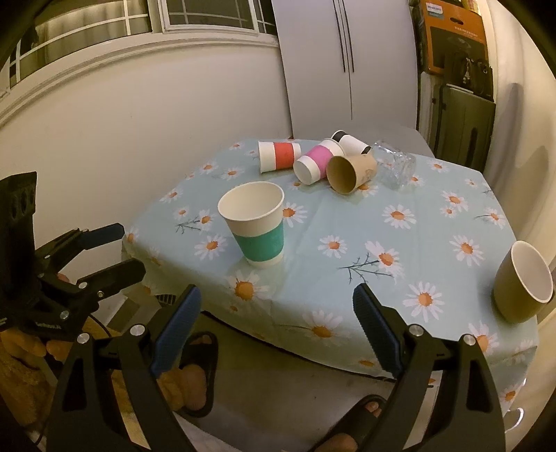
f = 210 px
distance camera the spot at (437, 156)
Measure in m. Just the number.
=> 0.877
Compute the depth of the spot at (196, 204) in camera coordinates. Measure in m. Just the number.
=> 0.423
delta depth the spot at (386, 68) vs the spot at (183, 212) (m)? Just the number.
=> 0.574
Would the spot at (212, 245) be more than 0.1 metres from the camera in this shot? Yes or no?
=> yes
